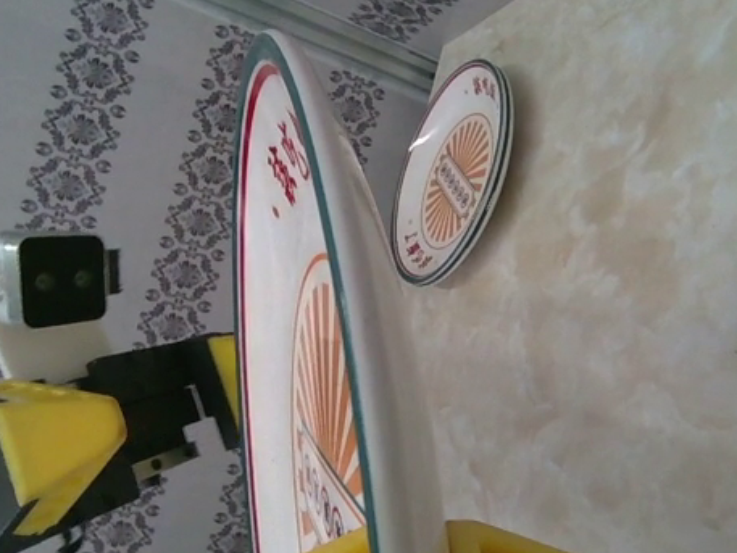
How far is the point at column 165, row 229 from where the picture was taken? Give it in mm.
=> About 710mm.
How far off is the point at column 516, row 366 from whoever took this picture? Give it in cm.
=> About 42.8cm.
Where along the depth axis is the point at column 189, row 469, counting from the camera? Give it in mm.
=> About 727mm.
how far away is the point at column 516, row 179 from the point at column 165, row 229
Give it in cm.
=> About 40.0cm.
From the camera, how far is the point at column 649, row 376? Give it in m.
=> About 0.313m.
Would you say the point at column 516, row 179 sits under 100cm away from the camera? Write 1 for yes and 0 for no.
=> 1
